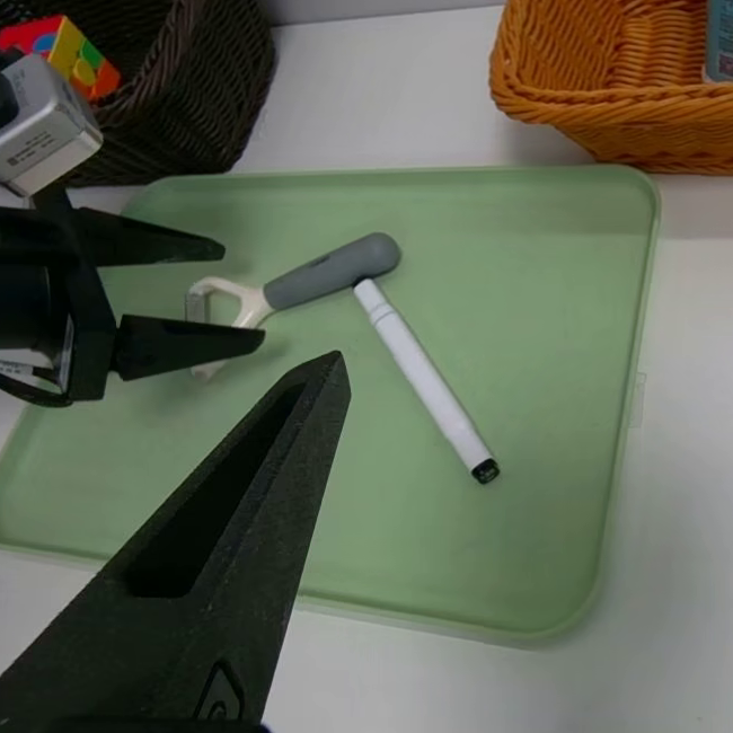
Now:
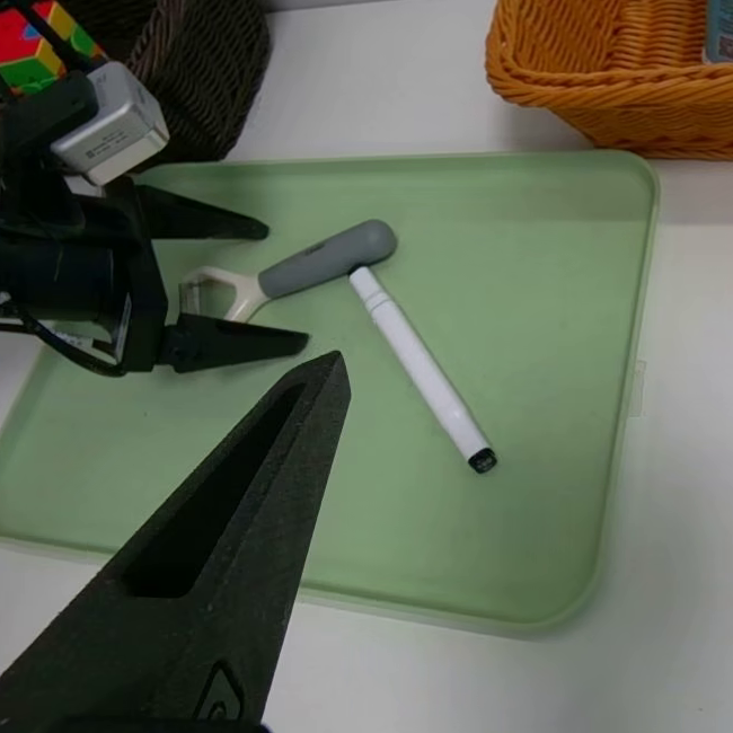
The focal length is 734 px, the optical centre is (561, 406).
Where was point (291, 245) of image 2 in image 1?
[296, 257]
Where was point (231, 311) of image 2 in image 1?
[237, 321]
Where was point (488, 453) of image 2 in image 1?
[491, 464]
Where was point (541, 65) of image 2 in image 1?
[544, 83]
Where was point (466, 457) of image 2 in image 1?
[469, 468]
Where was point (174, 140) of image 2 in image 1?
[180, 152]
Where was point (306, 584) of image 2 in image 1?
[306, 591]
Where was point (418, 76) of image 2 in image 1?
[422, 90]
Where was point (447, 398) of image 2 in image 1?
[450, 409]
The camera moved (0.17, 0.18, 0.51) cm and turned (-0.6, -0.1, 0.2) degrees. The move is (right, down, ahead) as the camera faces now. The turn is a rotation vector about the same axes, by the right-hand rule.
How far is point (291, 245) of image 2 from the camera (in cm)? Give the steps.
Match in image 1: (296, 257)
Lens distortion: small
Corrected for the turn = (296, 257) rotated by (0.6, 0.1, -0.2) degrees = (296, 250)
Parallax in x = 296 − 291 = 5 px, too small to triangulate
Depth ≈ 46.3 cm
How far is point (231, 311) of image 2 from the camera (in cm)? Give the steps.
Match in image 1: (237, 321)
Lens distortion: small
Corrected for the turn = (237, 321) rotated by (0.6, 0.1, -0.2) degrees = (238, 314)
Parallax in x = 238 − 231 = 7 px, too small to triangulate
Depth ≈ 44.0 cm
